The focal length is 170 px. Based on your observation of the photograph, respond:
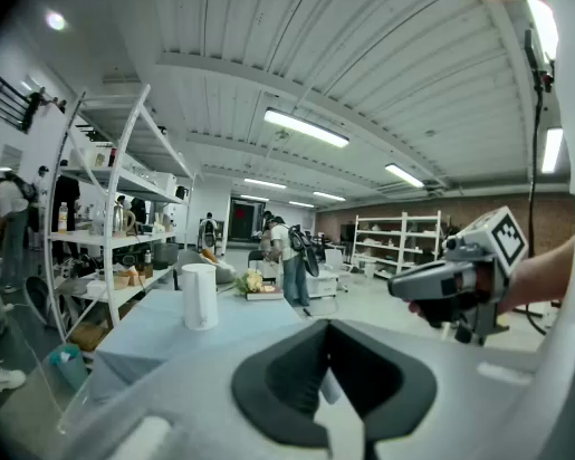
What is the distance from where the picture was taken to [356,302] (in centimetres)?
275.6

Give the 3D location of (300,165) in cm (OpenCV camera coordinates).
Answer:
(27.7, -148.3, 377.1)

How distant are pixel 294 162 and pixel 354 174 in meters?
1.71

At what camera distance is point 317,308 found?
2.52 metres

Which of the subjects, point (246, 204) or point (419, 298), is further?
point (246, 204)

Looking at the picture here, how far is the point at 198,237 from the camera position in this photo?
18.130ft

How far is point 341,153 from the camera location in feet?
10.62

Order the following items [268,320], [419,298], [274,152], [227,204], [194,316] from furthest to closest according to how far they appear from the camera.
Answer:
[227,204], [274,152], [268,320], [194,316], [419,298]

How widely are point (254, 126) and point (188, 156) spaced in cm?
204.0

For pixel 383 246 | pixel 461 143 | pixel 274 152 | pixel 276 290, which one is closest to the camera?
pixel 276 290

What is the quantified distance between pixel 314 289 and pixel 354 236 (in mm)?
2884

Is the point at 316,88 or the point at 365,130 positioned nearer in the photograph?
the point at 316,88

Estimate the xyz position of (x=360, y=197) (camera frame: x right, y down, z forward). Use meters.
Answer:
(2.337, -1.109, 5.117)

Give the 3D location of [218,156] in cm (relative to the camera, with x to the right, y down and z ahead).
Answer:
(-186.1, -190.7, 426.8)

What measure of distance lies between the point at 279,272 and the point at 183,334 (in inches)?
92.80

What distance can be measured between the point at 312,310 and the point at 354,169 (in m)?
3.41

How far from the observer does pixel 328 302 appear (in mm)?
2771

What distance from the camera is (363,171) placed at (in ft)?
12.72

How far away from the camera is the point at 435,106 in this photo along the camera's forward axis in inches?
50.55

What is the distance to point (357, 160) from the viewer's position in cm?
335.2

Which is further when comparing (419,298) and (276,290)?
(276,290)

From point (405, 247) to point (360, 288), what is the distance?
1.81 m

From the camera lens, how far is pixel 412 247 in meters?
3.71
